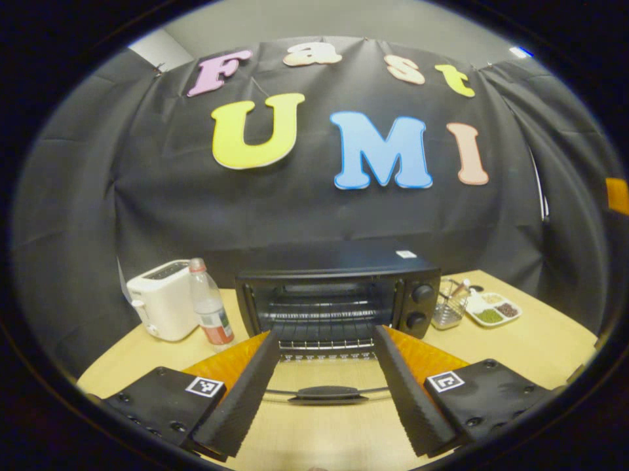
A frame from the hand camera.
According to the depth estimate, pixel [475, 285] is 542 mm from the camera.
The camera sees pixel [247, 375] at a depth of 80 mm.
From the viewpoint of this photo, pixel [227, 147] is 617 mm away.
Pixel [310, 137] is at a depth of 632 mm.
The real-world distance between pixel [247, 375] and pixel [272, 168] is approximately 660 mm.
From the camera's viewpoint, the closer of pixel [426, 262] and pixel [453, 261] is pixel [426, 262].
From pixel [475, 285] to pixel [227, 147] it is 1005 mm.
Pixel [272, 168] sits 642 mm from the camera.
